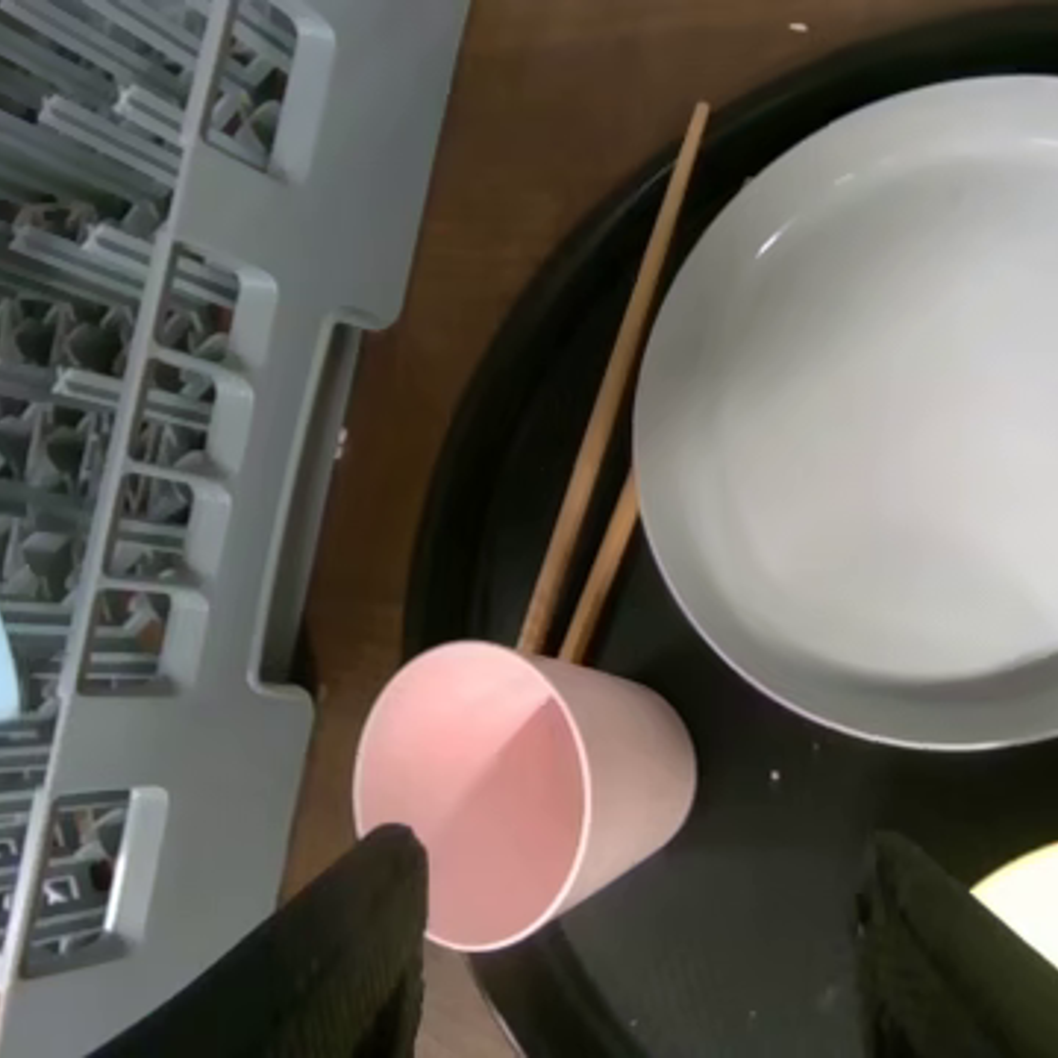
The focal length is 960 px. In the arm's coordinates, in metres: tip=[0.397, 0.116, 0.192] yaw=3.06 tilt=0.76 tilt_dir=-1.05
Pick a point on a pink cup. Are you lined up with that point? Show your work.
Pink cup: pixel (527, 753)
Going straight down, the gripper lands at: (968, 761)
Offset right in the image ≈ -0.122 m
Offset up in the image ≈ 0.000 m
Image right, in the arm's axes = (cos(yaw), sin(yaw)) = (cos(3.06), sin(3.06)) = (-0.997, 0.082)
Image up, in the arm's axes = (-sin(yaw), cos(yaw)) = (-0.082, -0.997)
Move = offset right × image right + offset up × image up = -0.122 × (-0.997, 0.082) + 0.000 × (-0.082, -0.997) = (0.122, -0.010) m
Target = tip + move = (0.397, 0.116) + (0.122, -0.010) = (0.519, 0.106) m
Length of the move = √(0.122² + (-0.010)²) = 0.122 m
Lined up (within 0.02 m)? 0.122 ≥ 0.02, so no
